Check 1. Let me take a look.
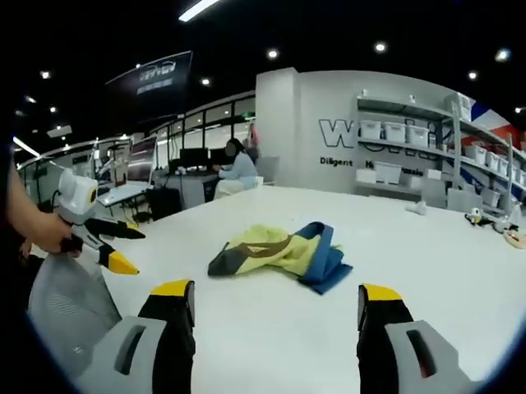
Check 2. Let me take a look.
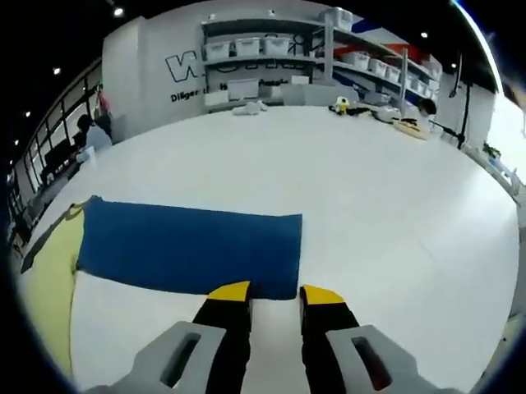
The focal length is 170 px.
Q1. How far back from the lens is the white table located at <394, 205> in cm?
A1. 20 centimeters

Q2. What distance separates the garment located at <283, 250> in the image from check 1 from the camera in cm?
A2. 36 centimeters

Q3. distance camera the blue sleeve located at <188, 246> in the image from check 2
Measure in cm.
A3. 16 centimeters

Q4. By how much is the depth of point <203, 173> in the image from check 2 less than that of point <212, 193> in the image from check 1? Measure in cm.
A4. 206 centimeters

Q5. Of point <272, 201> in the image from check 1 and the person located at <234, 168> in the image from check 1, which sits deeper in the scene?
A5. the person located at <234, 168> in the image from check 1

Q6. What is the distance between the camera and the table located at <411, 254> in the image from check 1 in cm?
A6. 36 centimeters

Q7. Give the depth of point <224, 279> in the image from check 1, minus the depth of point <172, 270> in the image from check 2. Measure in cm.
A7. 18 centimeters

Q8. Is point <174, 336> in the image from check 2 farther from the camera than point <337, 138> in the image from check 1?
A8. no

